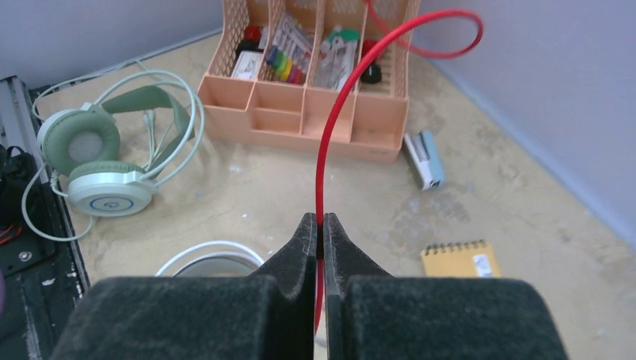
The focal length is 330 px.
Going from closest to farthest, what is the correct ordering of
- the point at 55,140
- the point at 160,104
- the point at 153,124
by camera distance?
the point at 55,140, the point at 160,104, the point at 153,124

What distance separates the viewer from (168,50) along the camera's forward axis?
27.11 inches

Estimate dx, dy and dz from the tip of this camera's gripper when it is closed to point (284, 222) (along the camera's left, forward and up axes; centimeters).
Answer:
(5.9, 34.8, -4.1)

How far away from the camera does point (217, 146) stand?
558 millimetres

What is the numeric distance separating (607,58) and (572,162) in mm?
172

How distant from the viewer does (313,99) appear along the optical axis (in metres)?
0.529

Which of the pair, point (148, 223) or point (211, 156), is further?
point (211, 156)

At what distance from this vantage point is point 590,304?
457mm

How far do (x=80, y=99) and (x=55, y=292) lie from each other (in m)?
0.362

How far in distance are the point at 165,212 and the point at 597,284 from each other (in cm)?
65.2

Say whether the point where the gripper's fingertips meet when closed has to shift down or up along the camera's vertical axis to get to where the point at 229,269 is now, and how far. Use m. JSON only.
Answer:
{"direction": "down", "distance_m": 0.102}

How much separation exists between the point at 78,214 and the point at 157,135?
17.3cm

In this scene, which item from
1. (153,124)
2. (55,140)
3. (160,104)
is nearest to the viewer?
(55,140)

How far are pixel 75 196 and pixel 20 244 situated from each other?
13.4cm

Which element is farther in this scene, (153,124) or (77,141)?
(153,124)

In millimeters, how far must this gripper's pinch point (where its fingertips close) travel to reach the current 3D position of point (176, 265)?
385

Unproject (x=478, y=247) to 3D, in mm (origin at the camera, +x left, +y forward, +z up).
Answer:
(-227, 477, -92)

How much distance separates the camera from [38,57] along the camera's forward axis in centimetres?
60.1

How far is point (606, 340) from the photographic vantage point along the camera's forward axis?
435mm

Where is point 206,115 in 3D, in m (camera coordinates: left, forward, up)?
(0.183, 0.504, 0.108)

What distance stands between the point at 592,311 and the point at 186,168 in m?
0.644

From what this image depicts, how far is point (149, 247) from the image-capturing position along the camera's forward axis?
1.546 ft

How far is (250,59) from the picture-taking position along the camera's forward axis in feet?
1.978

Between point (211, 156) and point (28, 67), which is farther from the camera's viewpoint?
point (28, 67)

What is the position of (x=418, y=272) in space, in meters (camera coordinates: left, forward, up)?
(-0.137, 0.469, -0.126)

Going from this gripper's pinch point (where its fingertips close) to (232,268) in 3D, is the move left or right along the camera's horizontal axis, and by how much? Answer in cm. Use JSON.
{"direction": "left", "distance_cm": 12.4}

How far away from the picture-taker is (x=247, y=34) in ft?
2.126
